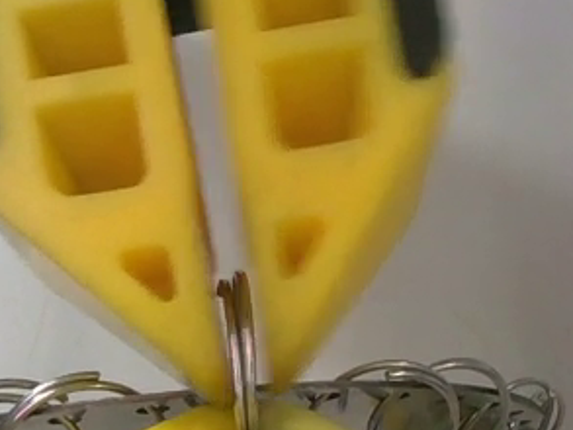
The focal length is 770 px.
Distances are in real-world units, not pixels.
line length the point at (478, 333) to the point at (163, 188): 26 cm
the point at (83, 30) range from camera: 8 cm
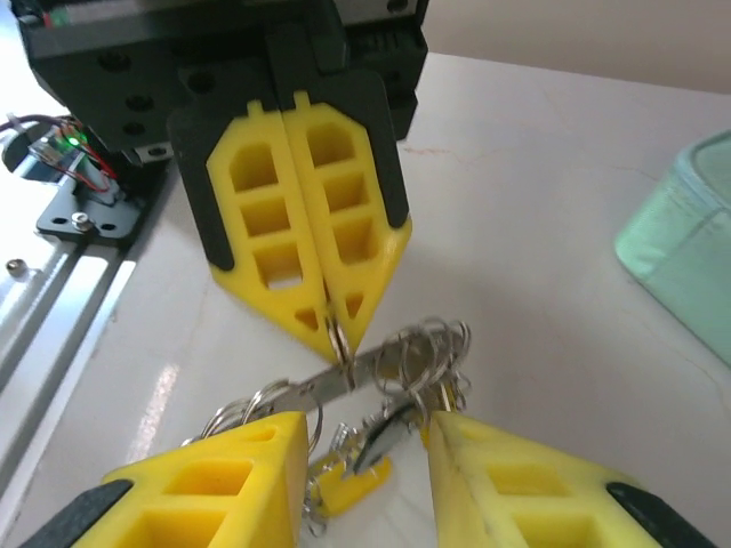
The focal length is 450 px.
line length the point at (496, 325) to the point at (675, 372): 13 cm
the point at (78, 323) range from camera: 28 cm
